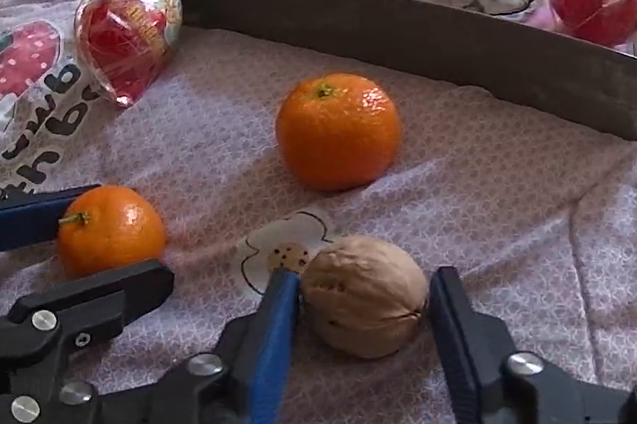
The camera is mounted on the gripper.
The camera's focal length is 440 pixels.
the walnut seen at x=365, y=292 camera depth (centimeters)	10.6
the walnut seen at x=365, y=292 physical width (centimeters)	3.3
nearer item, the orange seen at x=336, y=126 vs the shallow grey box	orange
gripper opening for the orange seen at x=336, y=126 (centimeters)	3.9
